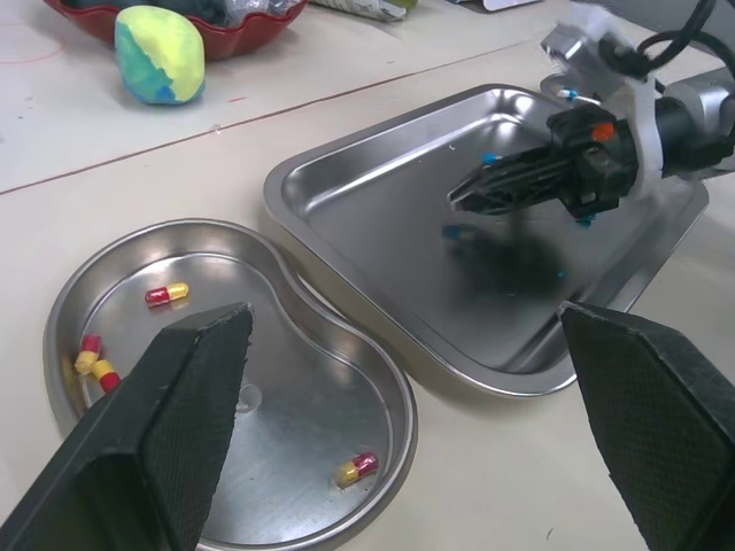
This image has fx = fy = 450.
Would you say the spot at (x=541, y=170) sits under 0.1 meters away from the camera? no
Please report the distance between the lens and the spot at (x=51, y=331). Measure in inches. around 7.3 inches
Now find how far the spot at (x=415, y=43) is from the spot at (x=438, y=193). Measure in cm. around 29.0 centimeters
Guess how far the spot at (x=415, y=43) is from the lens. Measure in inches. around 20.5 inches
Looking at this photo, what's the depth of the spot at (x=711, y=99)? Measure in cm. around 24.7 centimeters
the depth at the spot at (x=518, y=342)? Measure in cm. around 24.0 centimeters
